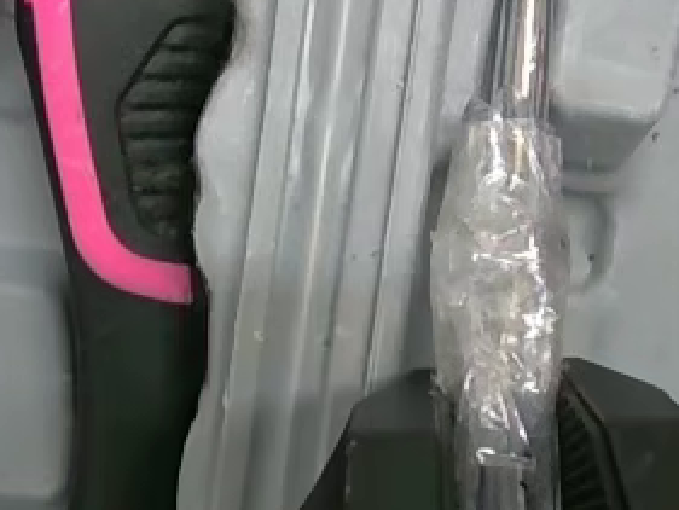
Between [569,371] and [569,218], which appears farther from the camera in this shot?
[569,218]

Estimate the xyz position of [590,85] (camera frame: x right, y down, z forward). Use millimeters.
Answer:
(29, -20, 110)

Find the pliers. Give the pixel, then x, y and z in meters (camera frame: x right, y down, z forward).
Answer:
[119, 143], at (-0.023, -0.012, 0.105)

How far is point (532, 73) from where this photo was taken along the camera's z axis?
0.106 m

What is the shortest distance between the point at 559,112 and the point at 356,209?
0.026 meters

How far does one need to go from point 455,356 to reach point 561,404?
1.2cm

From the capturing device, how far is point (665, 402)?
3.31 inches

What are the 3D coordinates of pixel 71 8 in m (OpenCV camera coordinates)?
(-0.028, -0.026, 0.104)

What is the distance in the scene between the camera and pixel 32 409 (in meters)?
0.117

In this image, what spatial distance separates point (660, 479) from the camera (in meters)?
0.070

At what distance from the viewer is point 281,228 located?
10.8 cm

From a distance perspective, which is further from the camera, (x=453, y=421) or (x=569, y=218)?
(x=569, y=218)

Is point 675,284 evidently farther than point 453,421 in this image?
Yes

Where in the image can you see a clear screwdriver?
(491, 288)

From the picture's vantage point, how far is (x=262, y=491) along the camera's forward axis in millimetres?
110

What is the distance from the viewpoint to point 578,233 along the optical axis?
0.387ft

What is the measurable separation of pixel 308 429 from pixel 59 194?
0.124 feet

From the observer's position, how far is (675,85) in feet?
0.390
